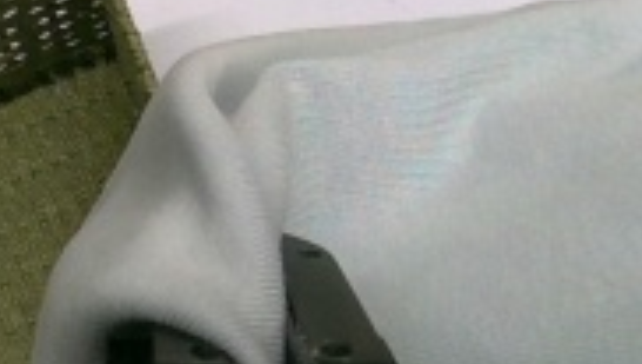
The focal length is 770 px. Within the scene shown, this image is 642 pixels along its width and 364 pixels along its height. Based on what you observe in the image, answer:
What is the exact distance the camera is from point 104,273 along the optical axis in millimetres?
91

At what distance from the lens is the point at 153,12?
0.468 meters

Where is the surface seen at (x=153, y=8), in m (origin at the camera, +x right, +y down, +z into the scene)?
(-0.103, -0.106, 0.468)

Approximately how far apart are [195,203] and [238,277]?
0.013 meters

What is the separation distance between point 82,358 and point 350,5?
16.17 inches

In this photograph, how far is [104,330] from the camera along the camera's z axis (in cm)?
9.4

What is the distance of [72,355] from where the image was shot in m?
0.103

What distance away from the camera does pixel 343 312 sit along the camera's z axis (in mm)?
91

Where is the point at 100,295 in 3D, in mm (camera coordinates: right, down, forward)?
(-27, 14, 91)

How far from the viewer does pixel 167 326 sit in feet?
0.290

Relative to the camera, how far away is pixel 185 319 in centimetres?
8.7

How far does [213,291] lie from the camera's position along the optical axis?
0.088 meters

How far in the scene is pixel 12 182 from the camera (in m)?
0.415

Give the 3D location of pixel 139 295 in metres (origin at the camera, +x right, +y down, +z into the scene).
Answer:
(-0.022, 0.013, 0.089)
